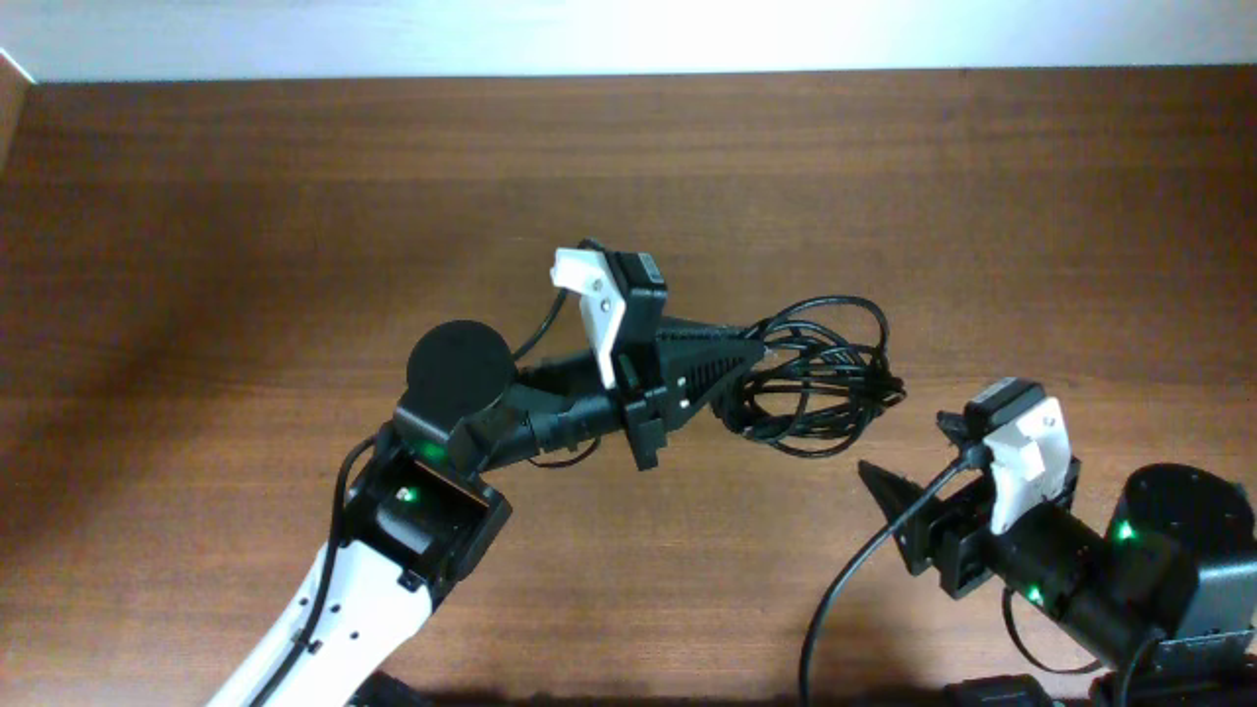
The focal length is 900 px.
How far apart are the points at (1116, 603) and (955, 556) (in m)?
0.09
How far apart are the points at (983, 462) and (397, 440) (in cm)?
39.2
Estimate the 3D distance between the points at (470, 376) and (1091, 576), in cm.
35.9
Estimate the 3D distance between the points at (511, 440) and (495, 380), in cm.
8.0
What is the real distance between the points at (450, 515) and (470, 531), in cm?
1.5
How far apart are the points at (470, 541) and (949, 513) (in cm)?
28.8
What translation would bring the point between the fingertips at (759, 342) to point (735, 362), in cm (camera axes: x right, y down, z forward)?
-1.6, 1.3, -0.4
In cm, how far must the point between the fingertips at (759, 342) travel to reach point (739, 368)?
2.1
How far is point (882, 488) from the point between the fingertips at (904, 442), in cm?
4.1
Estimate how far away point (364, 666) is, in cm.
49.0
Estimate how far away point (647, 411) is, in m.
0.52
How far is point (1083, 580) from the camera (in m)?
0.51
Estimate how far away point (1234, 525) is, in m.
0.43
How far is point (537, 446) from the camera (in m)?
0.55
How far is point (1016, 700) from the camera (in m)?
0.69
